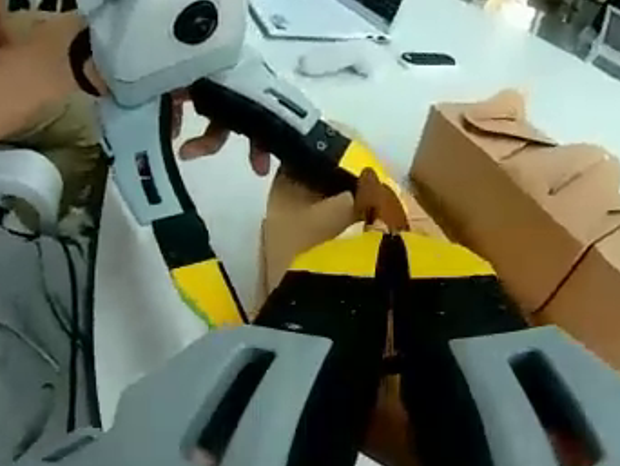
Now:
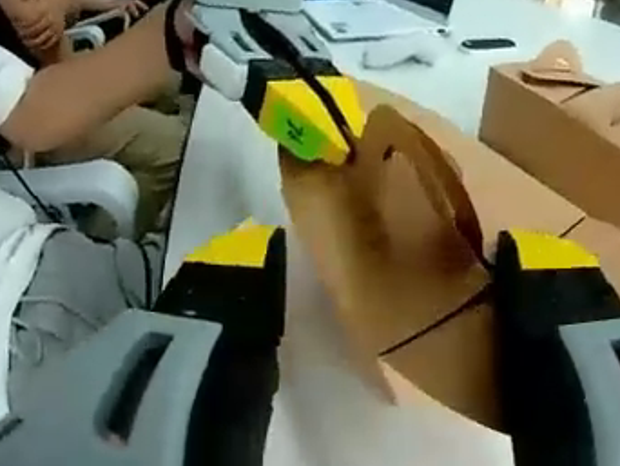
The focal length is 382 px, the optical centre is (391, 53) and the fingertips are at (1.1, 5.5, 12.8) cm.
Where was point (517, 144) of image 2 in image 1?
[449, 191]
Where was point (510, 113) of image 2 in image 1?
[446, 160]
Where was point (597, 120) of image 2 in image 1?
[536, 186]
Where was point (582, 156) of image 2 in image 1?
[514, 221]
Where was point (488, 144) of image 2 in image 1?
[419, 187]
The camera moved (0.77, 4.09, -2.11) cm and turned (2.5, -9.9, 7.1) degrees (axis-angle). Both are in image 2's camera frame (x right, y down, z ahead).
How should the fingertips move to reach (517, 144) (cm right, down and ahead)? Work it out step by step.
In image 1: (449, 191)
Lens distortion: small
With the camera's turn undone = (449, 191) rotated by (-2.5, 9.9, -7.1) degrees = (540, 204)
Parallax in y = 204 − 144 = 60 px
Pixels from centre = 204 − 53 = 151 px
Depth = (focal length × move down − pixels from centre × move ahead) / parallax = (382 × 4.09 − 151 × (-2.11)) / 60 = (1562.38 − (-318.61)) / 60 = 1880.99 / 60 = 31.3 cm
Right of the camera ≈ 11.0 cm
Down from the camera ≈ 7.9 cm
From the fingertips = (right, down, depth) − fingertips = (11.0, 7.9, 31.3) − (1.1, 5.5, 12.8) = (9.9, 2.4, 18.5) cm
Between the fingers? no
